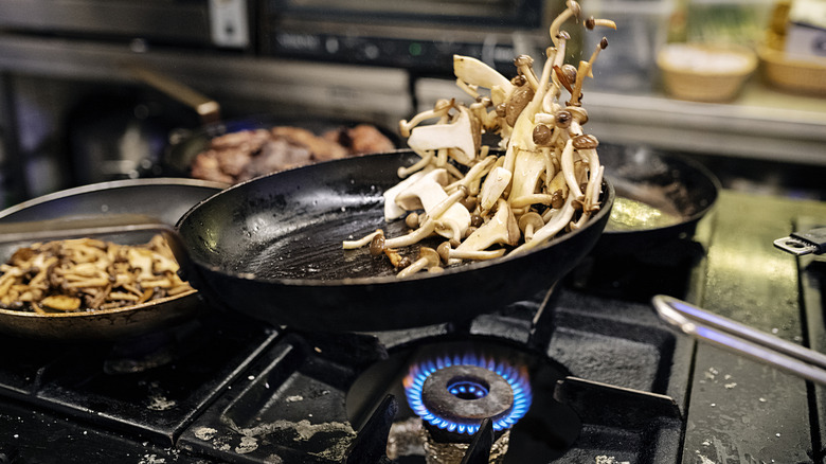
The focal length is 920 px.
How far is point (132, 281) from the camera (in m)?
0.754
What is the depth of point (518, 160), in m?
0.650
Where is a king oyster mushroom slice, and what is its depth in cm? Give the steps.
Position in the image: (431, 199)
Opposite edges: (411, 183), (466, 230)
Apparent size = sqrt((466 - 411)^2 + (230 - 183)^2) = 72 px
True size ≈ 5.2 cm
Distance from the camera = focal length * true size / apparent size = 920 * 5.2 / 72 = 66.4 cm
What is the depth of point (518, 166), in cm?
64.9
